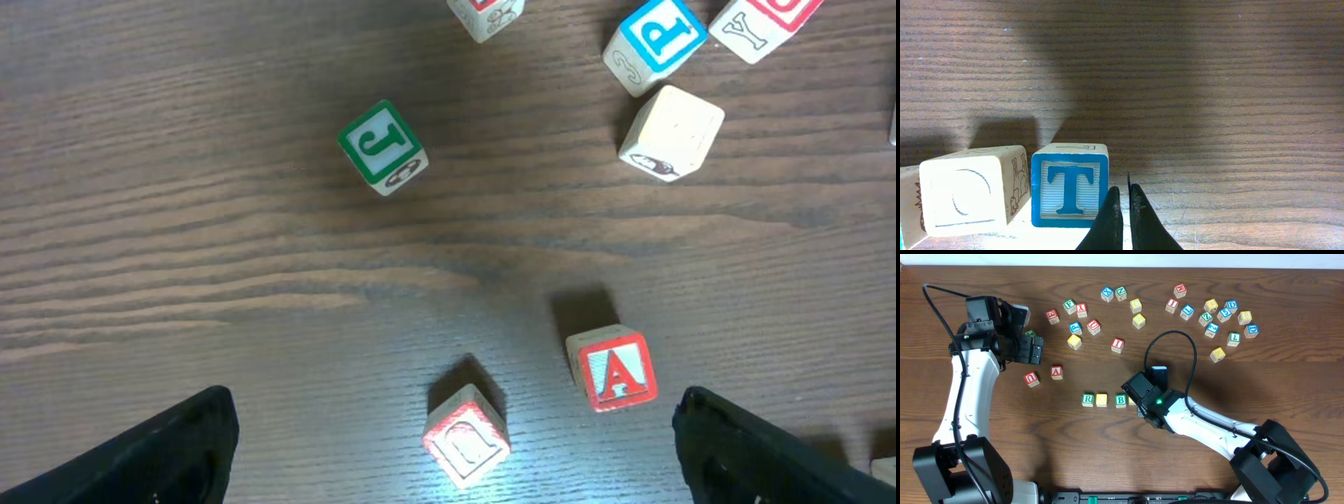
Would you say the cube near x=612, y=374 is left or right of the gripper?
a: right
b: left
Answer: a
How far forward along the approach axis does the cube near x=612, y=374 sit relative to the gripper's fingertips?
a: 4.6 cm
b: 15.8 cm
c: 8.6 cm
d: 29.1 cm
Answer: c
